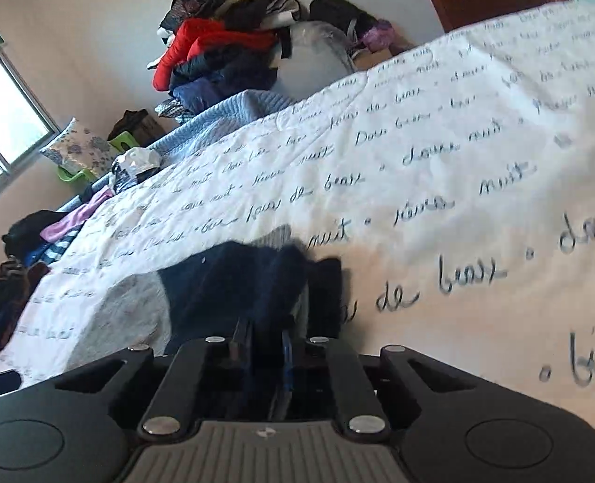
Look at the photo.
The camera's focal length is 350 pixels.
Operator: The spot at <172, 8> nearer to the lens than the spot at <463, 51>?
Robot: nope
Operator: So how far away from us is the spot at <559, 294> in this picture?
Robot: 0.125 m
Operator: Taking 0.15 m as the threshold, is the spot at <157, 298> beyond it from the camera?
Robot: yep
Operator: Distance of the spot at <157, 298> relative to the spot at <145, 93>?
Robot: 2.752 m
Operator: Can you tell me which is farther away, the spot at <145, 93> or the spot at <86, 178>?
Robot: the spot at <145, 93>
